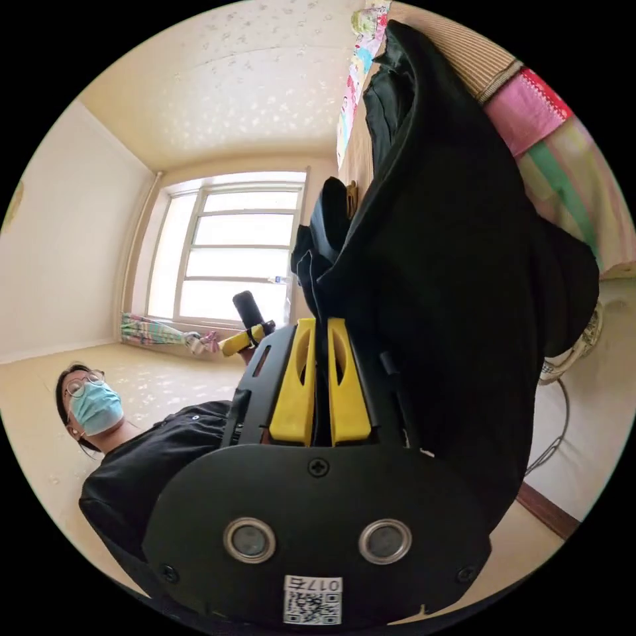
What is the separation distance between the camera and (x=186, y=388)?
0.983 metres

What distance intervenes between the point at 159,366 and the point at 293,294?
1.380 m

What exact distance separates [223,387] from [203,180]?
2.343 m

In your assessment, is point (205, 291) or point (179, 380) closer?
point (179, 380)

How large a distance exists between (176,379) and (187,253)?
5.017 ft

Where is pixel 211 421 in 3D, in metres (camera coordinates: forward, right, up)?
(0.279, -0.197, -0.175)

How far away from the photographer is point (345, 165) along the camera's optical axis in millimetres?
835

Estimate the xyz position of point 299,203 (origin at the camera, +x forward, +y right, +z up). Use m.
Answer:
(1.703, -0.205, 1.277)

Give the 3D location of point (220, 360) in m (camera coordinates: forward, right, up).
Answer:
(1.647, -0.967, -0.336)

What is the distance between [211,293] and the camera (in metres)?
1.805

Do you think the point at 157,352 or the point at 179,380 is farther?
the point at 157,352

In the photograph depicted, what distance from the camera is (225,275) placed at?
1.799m

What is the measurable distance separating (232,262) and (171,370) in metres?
1.230

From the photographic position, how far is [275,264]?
1794mm

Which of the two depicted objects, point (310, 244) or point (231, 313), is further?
point (231, 313)

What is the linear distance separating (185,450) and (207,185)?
8.992ft

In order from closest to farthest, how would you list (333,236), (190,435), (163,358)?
(190,435) < (333,236) < (163,358)

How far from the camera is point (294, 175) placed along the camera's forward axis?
62.67 inches

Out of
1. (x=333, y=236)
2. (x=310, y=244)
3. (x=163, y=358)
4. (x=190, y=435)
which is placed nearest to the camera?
(x=190, y=435)

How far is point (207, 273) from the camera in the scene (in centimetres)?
180.2

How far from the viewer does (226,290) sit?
1801 millimetres

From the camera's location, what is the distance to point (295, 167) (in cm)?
153.4

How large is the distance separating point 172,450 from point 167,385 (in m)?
1.118
